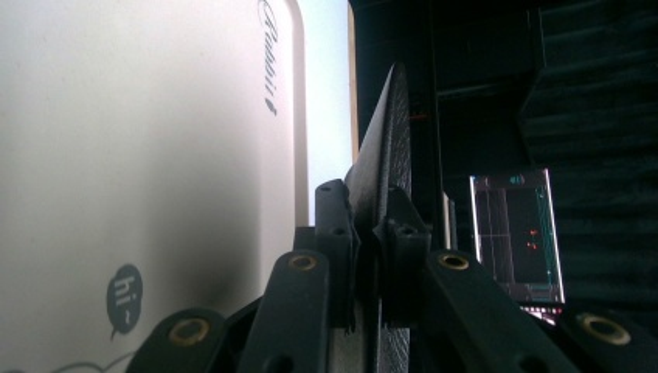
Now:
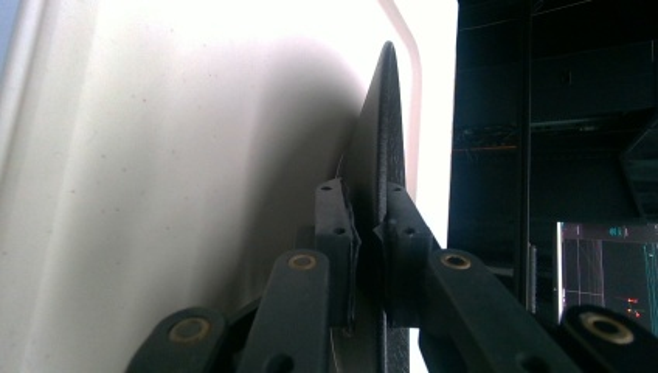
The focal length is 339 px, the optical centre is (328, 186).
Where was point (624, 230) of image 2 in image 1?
[521, 178]
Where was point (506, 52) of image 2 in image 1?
[412, 24]
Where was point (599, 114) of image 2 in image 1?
[494, 78]
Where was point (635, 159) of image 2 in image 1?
[527, 117]
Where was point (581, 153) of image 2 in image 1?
[485, 115]
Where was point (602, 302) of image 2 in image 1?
[510, 241]
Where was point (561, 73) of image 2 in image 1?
[460, 43]
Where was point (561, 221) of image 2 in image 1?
[472, 175]
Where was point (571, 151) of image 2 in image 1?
[478, 115]
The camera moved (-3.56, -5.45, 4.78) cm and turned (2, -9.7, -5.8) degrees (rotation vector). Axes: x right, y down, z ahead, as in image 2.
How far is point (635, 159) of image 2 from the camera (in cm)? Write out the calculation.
Same point in image 1: (527, 117)
Lens distortion: small
With the camera's turn undone = (527, 117) rotated by (-2, 9.7, 5.8) degrees = (618, 147)
Parallax in x = 618 - 635 = -17 px
Pixels from centre = 618 - 328 = 290 px
Depth = (focal length * move right - pixels from centre * move ahead) / parallax = (339 * (-3.56) - 290 * 4.78) / (-17) = (-1206.84 - 1386.2) / (-17) = -2593.04 / (-17) = 152.5 cm
